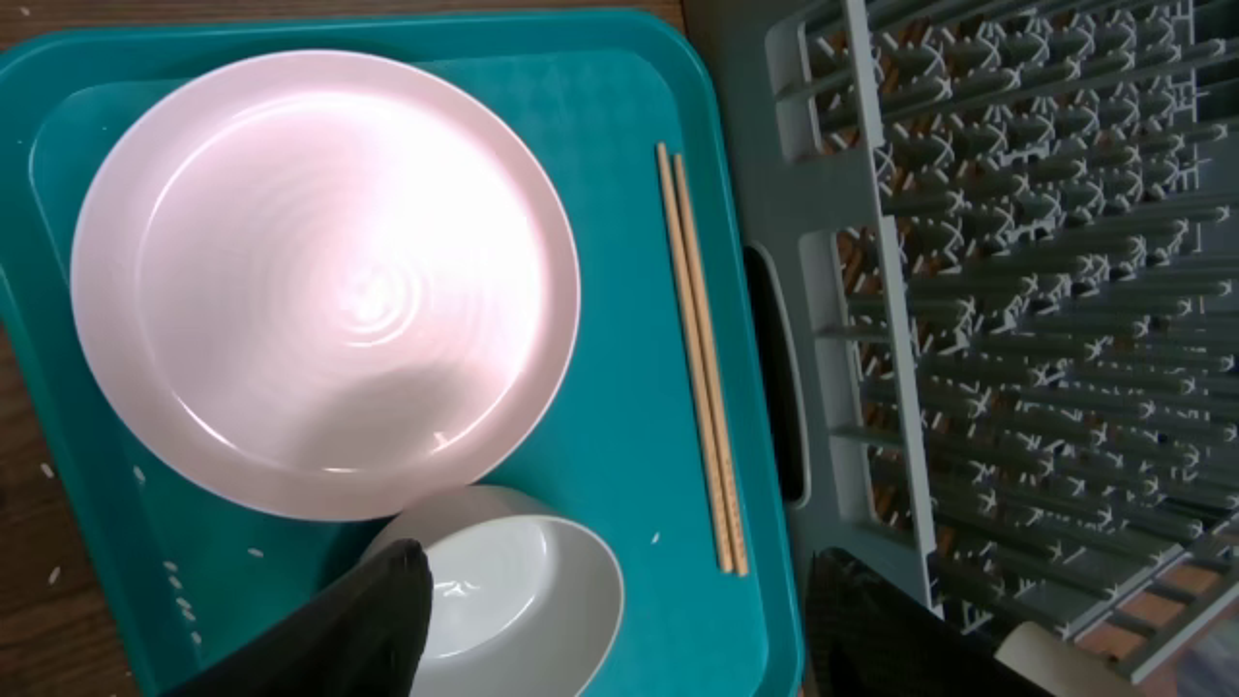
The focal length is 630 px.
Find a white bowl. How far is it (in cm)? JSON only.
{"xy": [330, 279], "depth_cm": 26.4}
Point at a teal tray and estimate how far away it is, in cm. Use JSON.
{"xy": [591, 78], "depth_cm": 31.1}
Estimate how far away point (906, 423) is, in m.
0.283
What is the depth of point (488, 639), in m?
0.302
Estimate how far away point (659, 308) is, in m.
0.337
